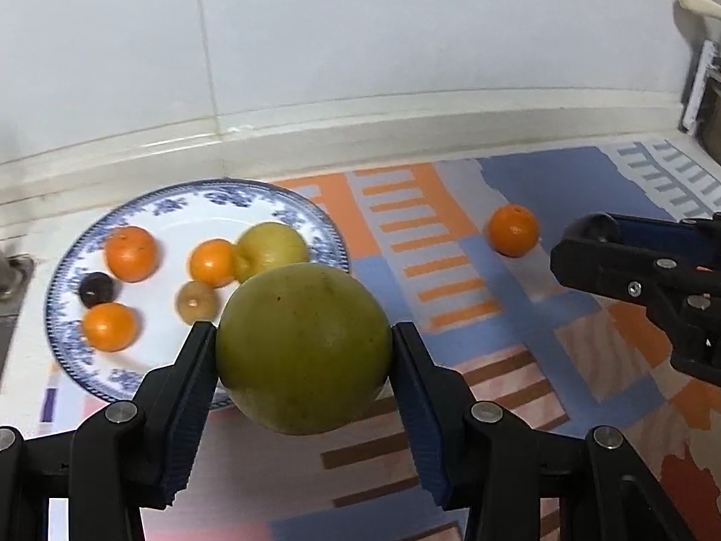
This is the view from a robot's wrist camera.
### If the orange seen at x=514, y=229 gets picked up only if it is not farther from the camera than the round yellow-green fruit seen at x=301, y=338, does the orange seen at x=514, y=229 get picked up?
No.

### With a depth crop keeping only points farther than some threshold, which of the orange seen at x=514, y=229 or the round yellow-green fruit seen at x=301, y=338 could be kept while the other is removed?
The orange.

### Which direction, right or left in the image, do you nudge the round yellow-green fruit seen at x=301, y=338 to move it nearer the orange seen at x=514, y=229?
Right.

